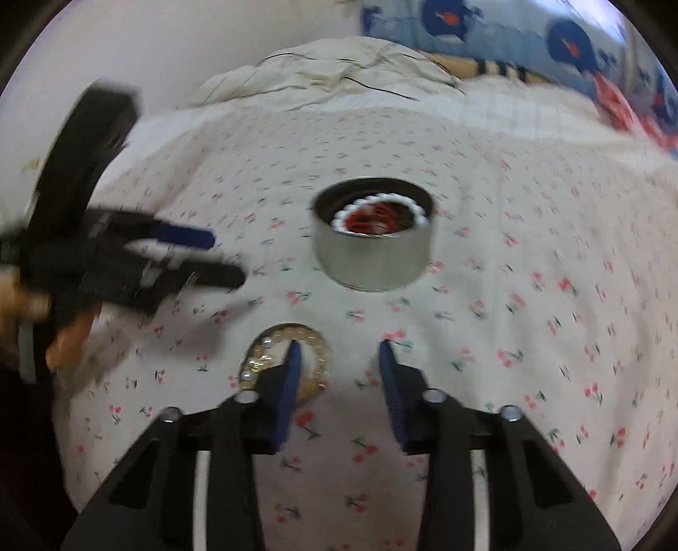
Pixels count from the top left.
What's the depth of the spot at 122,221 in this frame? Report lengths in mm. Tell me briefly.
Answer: The distance between the lens and the spot at 122,221 is 137 millimetres.
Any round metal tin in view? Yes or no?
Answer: yes
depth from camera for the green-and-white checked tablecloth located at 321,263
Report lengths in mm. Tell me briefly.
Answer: I don't see the green-and-white checked tablecloth anywhere in the frame.
